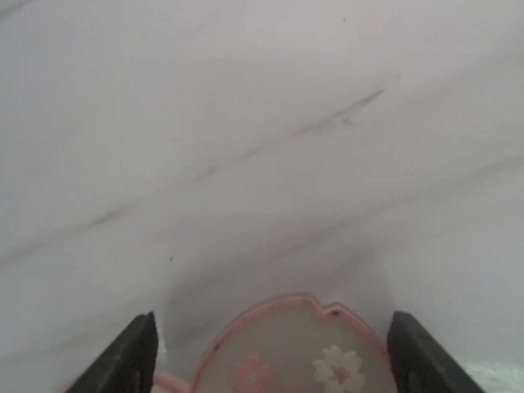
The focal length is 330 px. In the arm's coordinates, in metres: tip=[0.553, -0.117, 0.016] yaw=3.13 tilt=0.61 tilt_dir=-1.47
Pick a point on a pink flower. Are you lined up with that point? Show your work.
Pink flower: at (253, 372)
Going straight down, the gripper lands at: (275, 327)
Offset right in the picture ≈ -0.006 m
Offset up in the picture ≈ -0.012 m
Picture right, in the arm's axes = (cos(yaw), sin(yaw)) = (cos(3.13), sin(3.13)) = (-1.000, 0.012)
Picture up, in the arm's axes = (-sin(yaw), cos(yaw)) = (-0.012, -1.000)
Move = offset right × picture right + offset up × picture up = -0.006 × (-1.000, 0.012) + (-0.012) × (-0.012, -1.000) = (0.006, 0.012) m
Goal = tip + move = (0.553, -0.117) + (0.006, 0.012) = (0.559, -0.105) m
Length of the move = √(0.006² + 0.012²) = 0.013 m
Lined up (within 0.02 m)? 0.013 < 0.02, so yes
